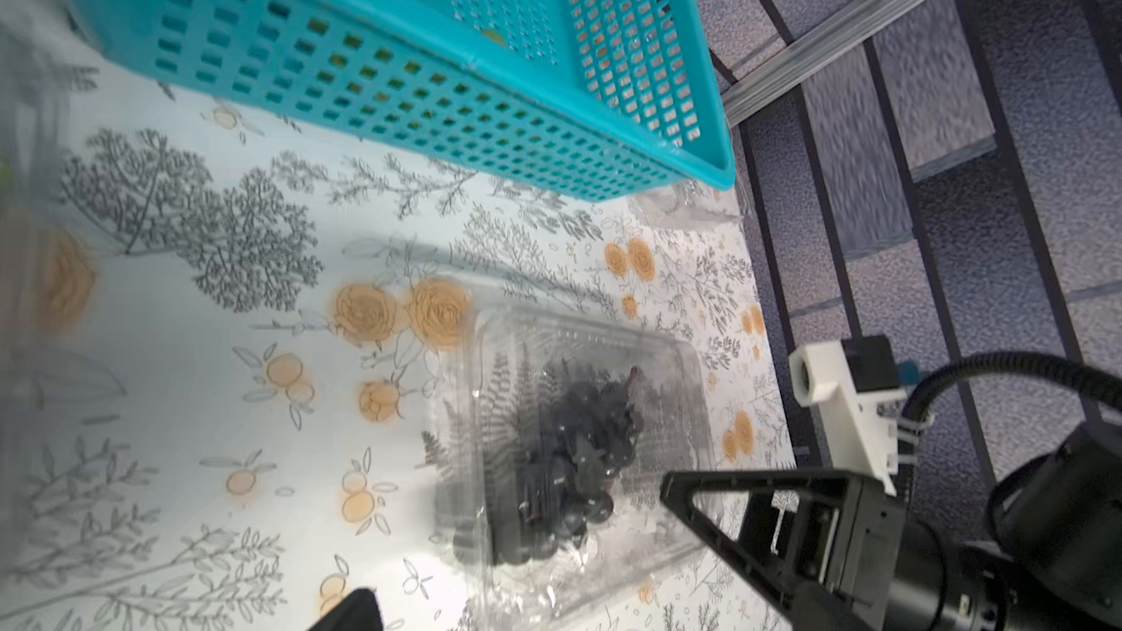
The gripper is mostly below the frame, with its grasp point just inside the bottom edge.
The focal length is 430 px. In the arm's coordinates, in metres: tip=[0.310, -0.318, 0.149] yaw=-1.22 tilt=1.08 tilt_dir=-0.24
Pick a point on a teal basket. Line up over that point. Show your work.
Teal basket: at (555, 88)
Where the gripper would land: (359, 572)
Offset right in the picture: about 0.005 m
Offset up in the picture: about 0.168 m
Picture right, in the arm's axes = (cos(yaw), sin(yaw)) = (cos(-1.22), sin(-1.22)) = (0.344, -0.939)
Picture up, in the arm's axes = (-sin(yaw), cos(yaw)) = (0.939, 0.344)
Move = offset right * picture right + offset up * picture up = 0.005 * (0.344, -0.939) + 0.168 * (0.939, 0.344) = (0.159, 0.053) m
Target = tip + move = (0.310, -0.318) + (0.159, 0.053) = (0.469, -0.265) m
Distance to move = sqrt(0.159^2 + 0.053^2) = 0.168 m
Already lined up (within 0.02 m)? 0.168 >= 0.02, so no
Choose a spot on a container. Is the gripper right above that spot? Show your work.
Container: at (534, 356)
Where the gripper would land: (359, 572)
Offset right in the picture: about 0.087 m
Offset up in the picture: about 0.114 m
Picture right, in the arm's axes = (cos(yaw), sin(yaw)) = (cos(-1.22), sin(-1.22)) = (0.344, -0.939)
Picture up, in the arm's axes = (-sin(yaw), cos(yaw)) = (0.939, 0.344)
Move = offset right * picture right + offset up * picture up = 0.087 * (0.344, -0.939) + 0.114 * (0.939, 0.344) = (0.137, -0.042) m
Target = tip + move = (0.310, -0.318) + (0.137, -0.042) = (0.447, -0.360) m
Distance to move = sqrt(0.137^2 + (-0.042)^2) = 0.143 m
Lined up (within 0.02 m)? 0.143 >= 0.02, so no
